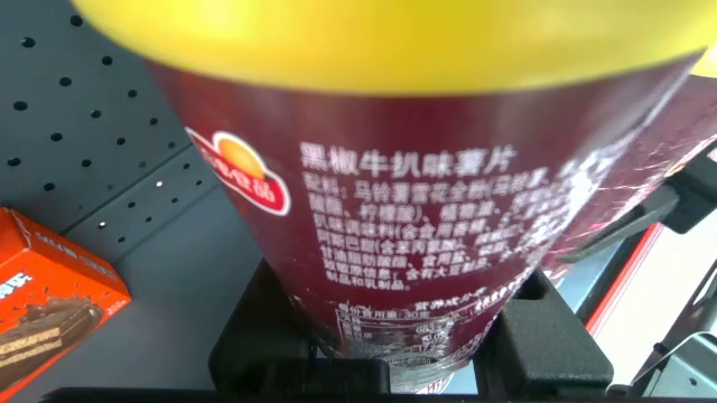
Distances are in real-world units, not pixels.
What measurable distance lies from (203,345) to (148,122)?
15.8 cm

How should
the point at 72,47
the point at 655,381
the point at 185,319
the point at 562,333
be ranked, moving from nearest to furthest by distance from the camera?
the point at 562,333
the point at 72,47
the point at 185,319
the point at 655,381

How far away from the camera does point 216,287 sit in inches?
11.01

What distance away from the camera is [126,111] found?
0.766ft

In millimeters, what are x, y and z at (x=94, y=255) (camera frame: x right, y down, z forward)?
(-194, 38, 270)

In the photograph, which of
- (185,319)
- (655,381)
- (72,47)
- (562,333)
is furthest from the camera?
(655,381)

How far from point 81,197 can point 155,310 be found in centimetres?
9.4

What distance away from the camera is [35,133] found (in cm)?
20.4

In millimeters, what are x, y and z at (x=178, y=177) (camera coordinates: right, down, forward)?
(-142, -22, 293)

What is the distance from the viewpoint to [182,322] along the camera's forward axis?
266mm

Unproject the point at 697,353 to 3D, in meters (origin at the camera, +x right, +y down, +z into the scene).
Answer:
(0.319, 0.140, 0.343)

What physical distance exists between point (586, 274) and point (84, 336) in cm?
37.2

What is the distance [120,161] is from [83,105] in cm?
4.6

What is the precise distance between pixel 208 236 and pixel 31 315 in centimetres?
11.8

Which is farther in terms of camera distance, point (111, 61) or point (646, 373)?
point (646, 373)

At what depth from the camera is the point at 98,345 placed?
0.850 ft

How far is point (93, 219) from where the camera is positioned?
0.258 m

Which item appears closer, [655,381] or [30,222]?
[30,222]

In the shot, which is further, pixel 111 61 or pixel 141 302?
pixel 141 302

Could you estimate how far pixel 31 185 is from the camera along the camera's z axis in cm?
21.7

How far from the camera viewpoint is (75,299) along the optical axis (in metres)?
0.234

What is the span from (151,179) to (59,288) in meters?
0.092

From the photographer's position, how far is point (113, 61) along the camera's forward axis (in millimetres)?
211
